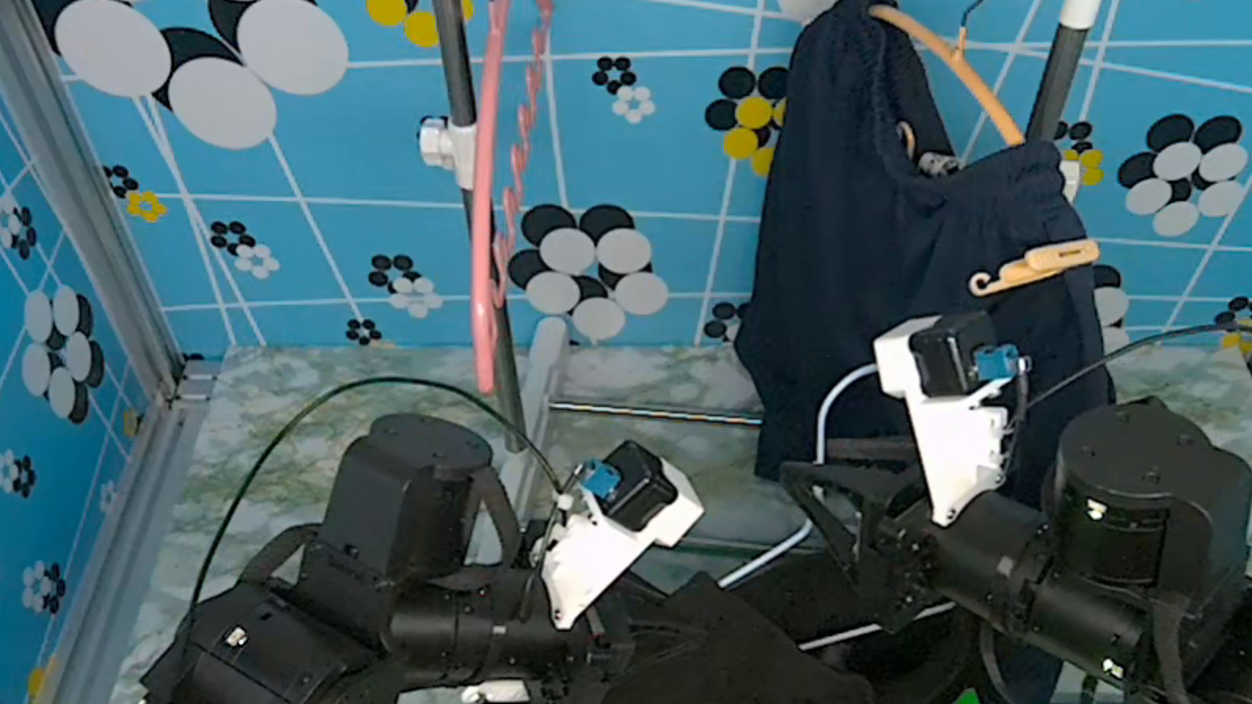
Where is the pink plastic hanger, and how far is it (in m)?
(484, 308), 0.709 m
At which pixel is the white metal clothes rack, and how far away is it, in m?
(527, 349), 1.191 m
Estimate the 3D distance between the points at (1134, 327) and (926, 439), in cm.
81.2
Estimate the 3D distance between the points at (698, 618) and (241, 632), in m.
0.25
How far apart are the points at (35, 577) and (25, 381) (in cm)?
17.5
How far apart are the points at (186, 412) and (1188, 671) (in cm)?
103.9
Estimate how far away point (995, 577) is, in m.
0.52
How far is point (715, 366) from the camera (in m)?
1.23
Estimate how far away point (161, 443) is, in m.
1.21
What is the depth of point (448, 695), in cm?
59.2
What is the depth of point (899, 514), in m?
0.54
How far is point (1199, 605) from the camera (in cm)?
45.2
